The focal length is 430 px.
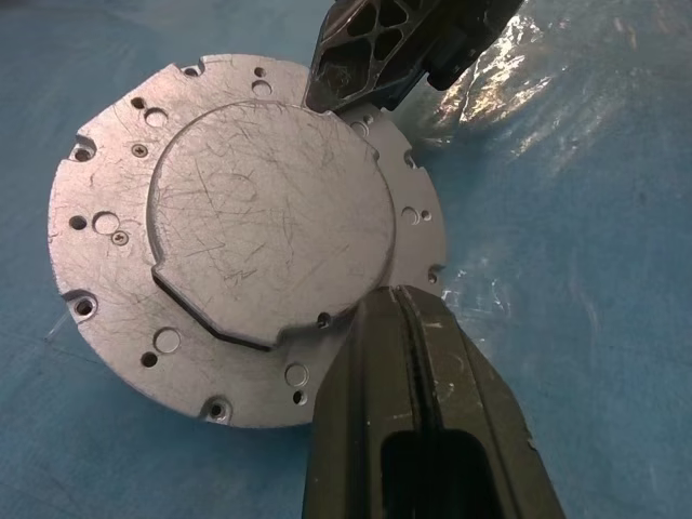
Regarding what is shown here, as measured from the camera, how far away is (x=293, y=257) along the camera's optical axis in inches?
3.94

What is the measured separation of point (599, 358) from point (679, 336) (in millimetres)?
26

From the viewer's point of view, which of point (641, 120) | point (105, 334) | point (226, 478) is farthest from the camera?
point (641, 120)

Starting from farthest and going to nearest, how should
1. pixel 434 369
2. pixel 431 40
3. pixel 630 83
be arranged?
pixel 630 83 > pixel 431 40 > pixel 434 369

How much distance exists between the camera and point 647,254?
14.4 cm

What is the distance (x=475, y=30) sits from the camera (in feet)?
0.47

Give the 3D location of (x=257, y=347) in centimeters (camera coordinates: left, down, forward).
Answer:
(1.9, 1.8, 9.3)

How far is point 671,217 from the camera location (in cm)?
15.5

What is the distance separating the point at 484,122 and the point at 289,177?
5.29 inches

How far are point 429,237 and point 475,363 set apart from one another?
2.24 inches

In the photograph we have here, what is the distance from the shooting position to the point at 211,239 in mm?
97

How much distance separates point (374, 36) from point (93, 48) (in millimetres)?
284

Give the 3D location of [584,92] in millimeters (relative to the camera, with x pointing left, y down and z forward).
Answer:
(-122, -88, 215)

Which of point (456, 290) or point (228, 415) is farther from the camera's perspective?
point (456, 290)

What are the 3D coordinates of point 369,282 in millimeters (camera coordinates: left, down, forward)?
(-6, 5, 104)

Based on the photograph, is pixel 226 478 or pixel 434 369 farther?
pixel 226 478

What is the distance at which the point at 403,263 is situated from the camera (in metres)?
0.11

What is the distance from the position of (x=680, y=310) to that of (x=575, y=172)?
70 millimetres

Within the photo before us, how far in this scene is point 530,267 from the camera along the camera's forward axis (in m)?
0.14

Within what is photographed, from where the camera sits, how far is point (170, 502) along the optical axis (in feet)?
0.34

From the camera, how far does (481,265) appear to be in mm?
145

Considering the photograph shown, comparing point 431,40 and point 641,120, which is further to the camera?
point 641,120

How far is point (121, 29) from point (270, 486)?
0.36 meters
